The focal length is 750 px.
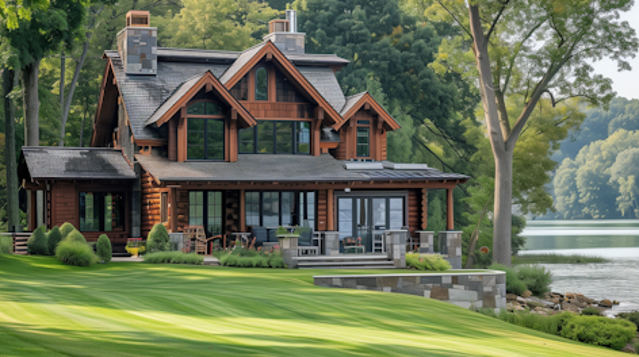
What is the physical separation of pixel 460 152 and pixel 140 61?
2622 cm

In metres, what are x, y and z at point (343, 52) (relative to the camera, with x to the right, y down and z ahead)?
(1.51, -8.07, 47.66)

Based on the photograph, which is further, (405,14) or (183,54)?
(405,14)

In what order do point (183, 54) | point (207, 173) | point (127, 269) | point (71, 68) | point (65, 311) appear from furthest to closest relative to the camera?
point (71, 68)
point (183, 54)
point (207, 173)
point (127, 269)
point (65, 311)

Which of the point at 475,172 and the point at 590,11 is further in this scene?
the point at 475,172

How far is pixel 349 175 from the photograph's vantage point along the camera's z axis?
92.2 ft

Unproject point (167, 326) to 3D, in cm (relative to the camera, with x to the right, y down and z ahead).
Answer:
(-227, 221, 1112)

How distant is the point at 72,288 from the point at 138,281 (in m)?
3.04

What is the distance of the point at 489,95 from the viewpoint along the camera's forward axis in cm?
3453

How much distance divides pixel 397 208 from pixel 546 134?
17263mm

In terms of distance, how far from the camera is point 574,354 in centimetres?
1276

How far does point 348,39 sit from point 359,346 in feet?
131

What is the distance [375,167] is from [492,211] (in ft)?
58.9

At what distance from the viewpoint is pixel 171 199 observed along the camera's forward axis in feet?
86.7

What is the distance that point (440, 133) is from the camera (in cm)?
5339

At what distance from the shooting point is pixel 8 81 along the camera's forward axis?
38.8 meters

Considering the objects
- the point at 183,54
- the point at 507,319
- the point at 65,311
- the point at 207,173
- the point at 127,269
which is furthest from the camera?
the point at 183,54

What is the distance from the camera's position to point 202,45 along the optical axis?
150 ft

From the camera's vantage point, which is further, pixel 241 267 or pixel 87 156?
pixel 87 156

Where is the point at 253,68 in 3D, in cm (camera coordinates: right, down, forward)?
(-268, -450, 3044)

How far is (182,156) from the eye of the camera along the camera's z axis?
1130 inches

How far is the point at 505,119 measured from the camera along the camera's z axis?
1409 inches

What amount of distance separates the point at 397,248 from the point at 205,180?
277 inches
